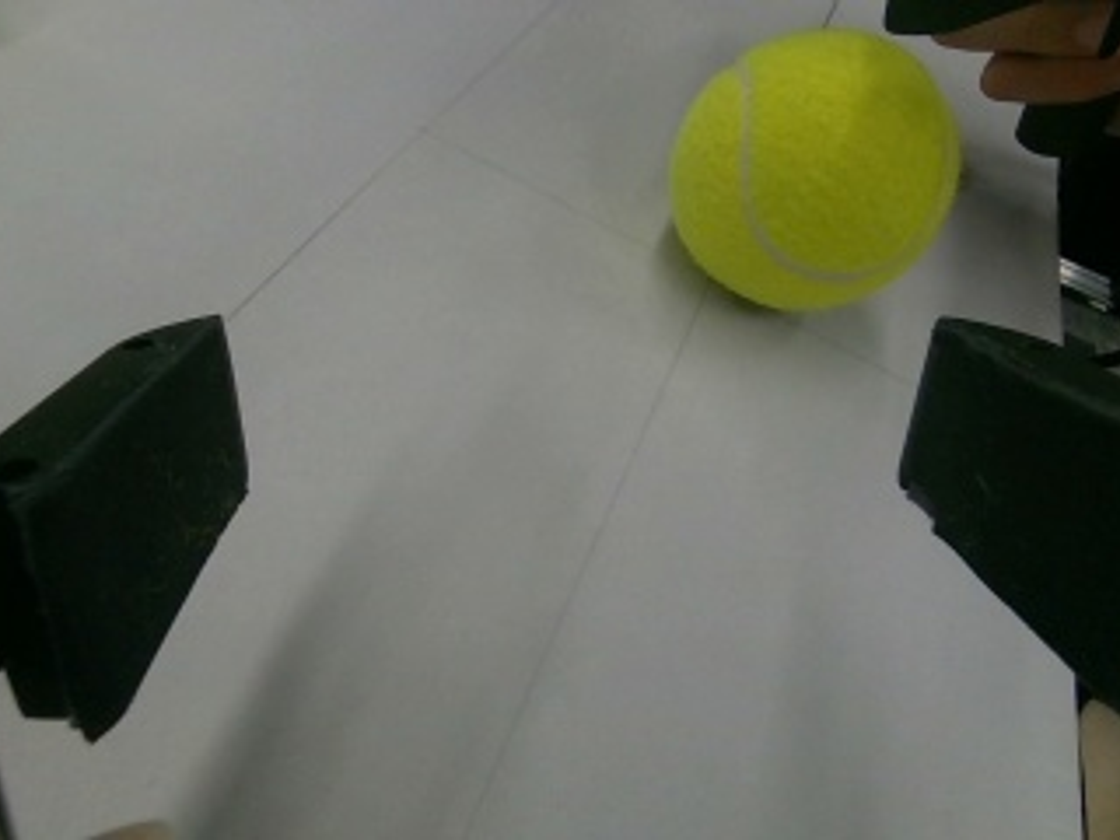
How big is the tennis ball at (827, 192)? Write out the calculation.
True span ~ 6.3 cm
Edge pixels: (740, 61), (888, 282)
Span in the image = sqrt((888 - 740)**2 + (282 - 61)**2) = 266 px
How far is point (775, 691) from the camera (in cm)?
14.9
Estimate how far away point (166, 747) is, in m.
0.118
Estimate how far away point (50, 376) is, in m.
0.147
